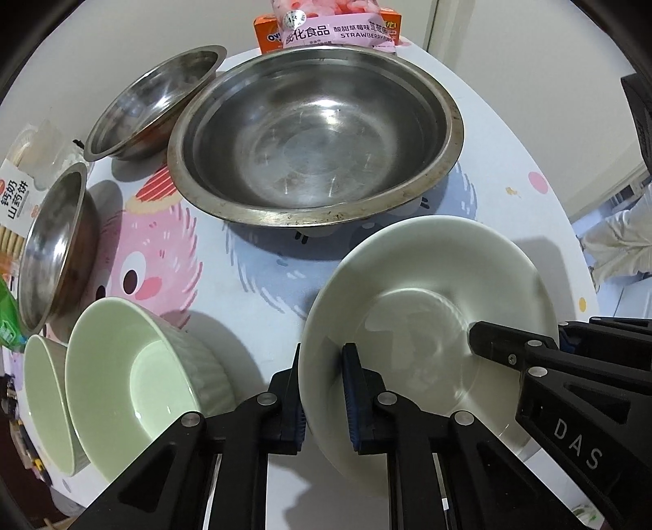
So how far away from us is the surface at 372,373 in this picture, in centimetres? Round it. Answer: 9 cm
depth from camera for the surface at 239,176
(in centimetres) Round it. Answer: 16 cm
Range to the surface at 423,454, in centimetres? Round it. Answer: 5 cm
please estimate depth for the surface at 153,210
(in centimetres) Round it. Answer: 17 cm
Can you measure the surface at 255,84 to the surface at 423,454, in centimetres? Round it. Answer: 24 cm
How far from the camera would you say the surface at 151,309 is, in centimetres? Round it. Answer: 16 cm
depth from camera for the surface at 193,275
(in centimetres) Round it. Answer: 16 cm
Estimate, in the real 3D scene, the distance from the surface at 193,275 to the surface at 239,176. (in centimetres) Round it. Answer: 8 cm
